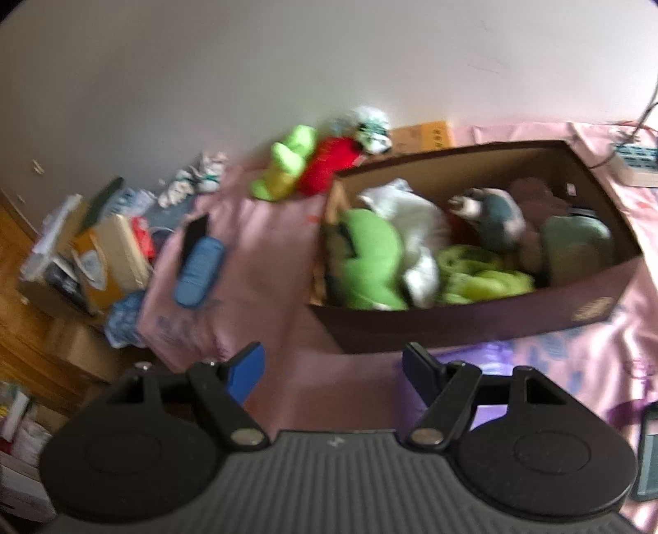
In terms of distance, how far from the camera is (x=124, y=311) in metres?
0.591

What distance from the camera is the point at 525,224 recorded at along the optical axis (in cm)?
27.6

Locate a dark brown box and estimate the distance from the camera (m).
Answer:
(473, 320), 0.228 m

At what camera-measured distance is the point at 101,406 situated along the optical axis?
58mm

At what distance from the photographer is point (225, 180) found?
72.4 cm

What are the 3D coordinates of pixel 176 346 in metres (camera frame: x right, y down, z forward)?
(-0.295, 0.132, 0.488)

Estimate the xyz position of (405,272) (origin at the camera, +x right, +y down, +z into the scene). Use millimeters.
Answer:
(62, -1, 283)

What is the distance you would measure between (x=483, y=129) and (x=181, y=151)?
0.759 m

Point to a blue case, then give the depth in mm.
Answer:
(199, 271), 503 mm

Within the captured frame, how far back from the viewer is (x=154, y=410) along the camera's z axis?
0.205 ft

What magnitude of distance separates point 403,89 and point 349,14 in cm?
18.9

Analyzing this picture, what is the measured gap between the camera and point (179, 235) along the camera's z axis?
2.061 feet

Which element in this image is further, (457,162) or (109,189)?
(109,189)

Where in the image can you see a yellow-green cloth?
(485, 279)

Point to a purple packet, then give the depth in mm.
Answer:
(485,357), 225 mm

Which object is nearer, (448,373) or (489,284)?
(448,373)

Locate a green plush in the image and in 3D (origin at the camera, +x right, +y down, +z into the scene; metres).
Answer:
(370, 258), at (0.028, -0.013, 0.278)

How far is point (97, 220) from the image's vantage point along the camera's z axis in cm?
61.9

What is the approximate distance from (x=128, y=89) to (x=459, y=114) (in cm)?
82.9

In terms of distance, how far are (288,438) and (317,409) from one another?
0.268 metres

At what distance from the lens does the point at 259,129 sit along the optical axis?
0.651 m
